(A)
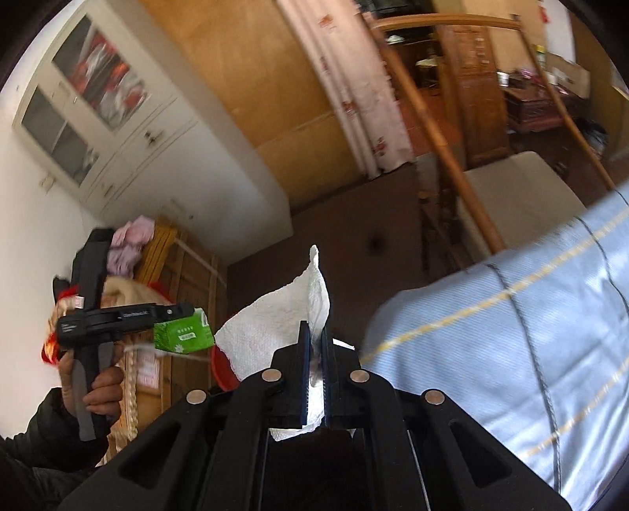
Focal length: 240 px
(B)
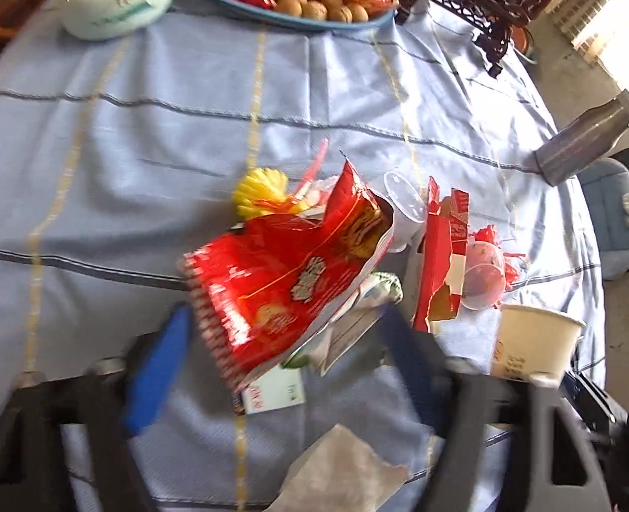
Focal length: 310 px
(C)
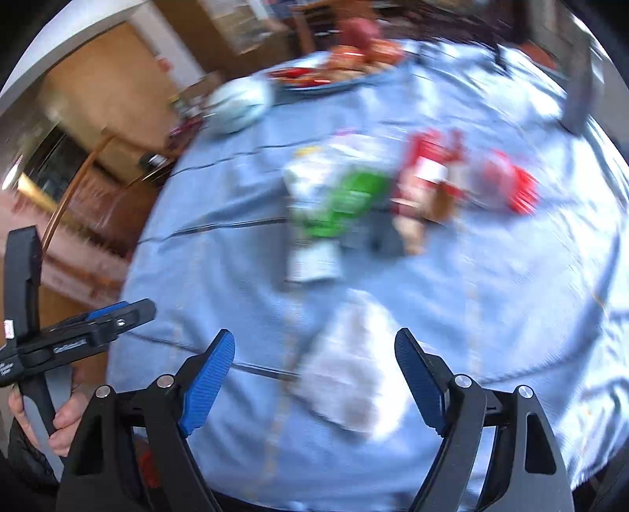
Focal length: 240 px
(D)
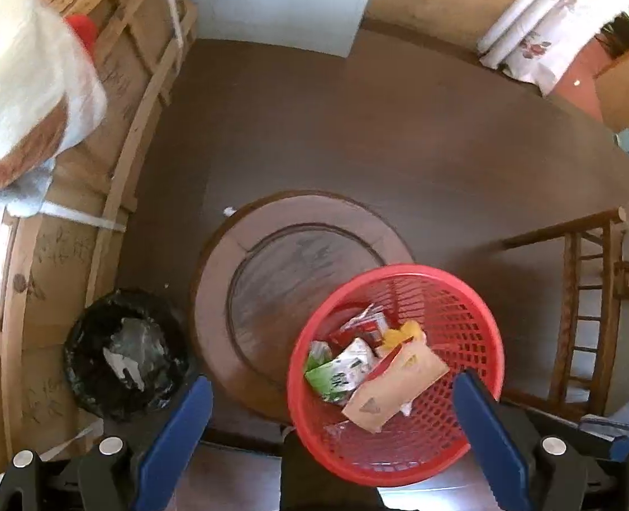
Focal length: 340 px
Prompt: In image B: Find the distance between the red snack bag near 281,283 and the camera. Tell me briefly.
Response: Around 12.4 cm.

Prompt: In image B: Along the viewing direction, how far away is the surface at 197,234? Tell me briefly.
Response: About 19.6 cm.

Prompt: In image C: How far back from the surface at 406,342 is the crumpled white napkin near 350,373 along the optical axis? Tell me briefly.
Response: Around 6.4 cm deeper.

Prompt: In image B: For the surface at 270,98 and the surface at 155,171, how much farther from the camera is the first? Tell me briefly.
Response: Depth difference is 4.9 cm.

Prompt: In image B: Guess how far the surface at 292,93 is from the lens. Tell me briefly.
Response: Roughly 25.7 cm.

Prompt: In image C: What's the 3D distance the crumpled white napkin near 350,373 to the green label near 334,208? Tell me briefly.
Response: Best guess: 13.5 cm.

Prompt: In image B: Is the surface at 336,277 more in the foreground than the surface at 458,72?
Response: Yes.

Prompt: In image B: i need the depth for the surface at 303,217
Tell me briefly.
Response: Roughly 13.3 cm.

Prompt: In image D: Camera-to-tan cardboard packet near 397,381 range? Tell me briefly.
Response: I'd estimate 35.3 cm.

